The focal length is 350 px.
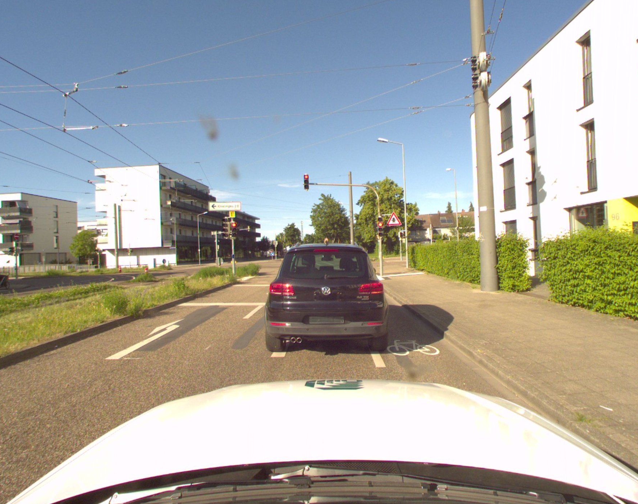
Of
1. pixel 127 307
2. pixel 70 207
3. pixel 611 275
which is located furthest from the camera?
pixel 70 207

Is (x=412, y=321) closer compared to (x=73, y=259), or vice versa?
(x=412, y=321)

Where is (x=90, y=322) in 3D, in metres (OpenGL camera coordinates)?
(-4.64, -1.41, -7.32)

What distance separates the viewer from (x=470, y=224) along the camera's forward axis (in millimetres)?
58879

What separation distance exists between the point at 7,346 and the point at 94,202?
2456 inches

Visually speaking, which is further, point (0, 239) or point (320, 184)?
point (0, 239)

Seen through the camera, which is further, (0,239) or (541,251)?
(0,239)

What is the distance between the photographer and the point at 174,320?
26.6 ft

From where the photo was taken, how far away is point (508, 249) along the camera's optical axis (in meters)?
10.3

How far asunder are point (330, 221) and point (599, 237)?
198 ft

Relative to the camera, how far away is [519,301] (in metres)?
8.34

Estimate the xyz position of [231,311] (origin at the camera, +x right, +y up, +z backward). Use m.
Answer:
(-2.19, -1.48, -8.95)

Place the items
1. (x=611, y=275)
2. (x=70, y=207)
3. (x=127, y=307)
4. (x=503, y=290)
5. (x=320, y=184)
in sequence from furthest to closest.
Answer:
(x=70, y=207), (x=320, y=184), (x=503, y=290), (x=127, y=307), (x=611, y=275)

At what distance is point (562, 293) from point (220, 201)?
54.2 feet

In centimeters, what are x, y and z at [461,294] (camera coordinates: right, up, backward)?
(423, -122, -1027)

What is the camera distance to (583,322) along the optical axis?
5.93m

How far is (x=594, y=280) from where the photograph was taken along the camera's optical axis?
6862 mm

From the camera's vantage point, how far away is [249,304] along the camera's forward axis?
10374 millimetres

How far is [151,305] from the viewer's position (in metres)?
9.57

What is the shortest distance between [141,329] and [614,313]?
9212mm

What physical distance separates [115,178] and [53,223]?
66.3ft

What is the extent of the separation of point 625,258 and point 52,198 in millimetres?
82446

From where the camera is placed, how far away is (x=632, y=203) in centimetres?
1005
